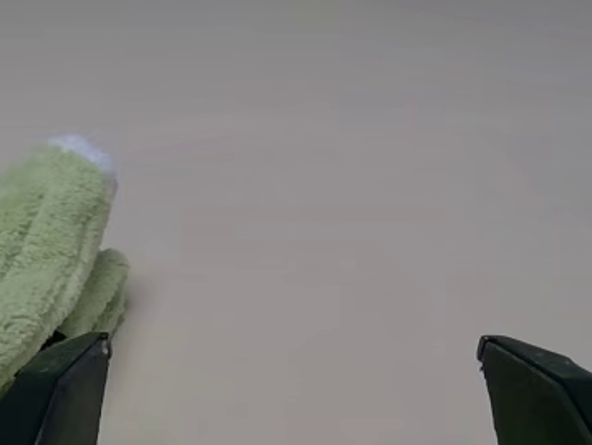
Operator: What's the range from the camera to the surface at 257,303?
(a) 9.0 inches (b) 17.3 inches
Robot: a
Operator: What's the range from the camera to the surface at 390,334?
(a) 13.0 inches (b) 8.5 inches
Robot: b
Operator: What's the range from the camera to the surface at 390,62?
(a) 36.3 inches (b) 21.1 inches (c) 107.3 inches (d) 62.4 inches
Robot: b
